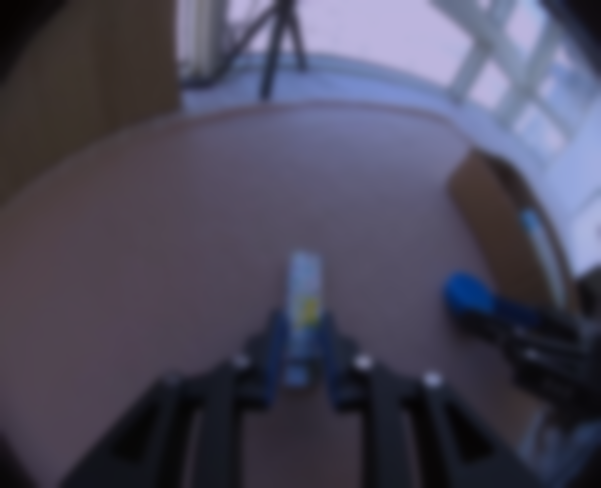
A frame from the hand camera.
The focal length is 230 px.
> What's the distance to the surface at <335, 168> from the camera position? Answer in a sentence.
That's 0.208 m.
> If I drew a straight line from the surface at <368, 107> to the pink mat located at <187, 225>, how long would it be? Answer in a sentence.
I get 0.321 m.
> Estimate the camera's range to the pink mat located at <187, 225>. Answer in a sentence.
I'd estimate 0.152 m.
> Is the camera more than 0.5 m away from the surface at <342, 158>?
No.
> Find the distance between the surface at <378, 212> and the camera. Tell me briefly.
Roughly 0.191 m.
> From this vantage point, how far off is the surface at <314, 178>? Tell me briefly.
Somewhere near 0.195 m.
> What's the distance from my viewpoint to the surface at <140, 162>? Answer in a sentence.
It's roughly 0.173 m from the lens.
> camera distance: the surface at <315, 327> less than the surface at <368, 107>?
Yes.
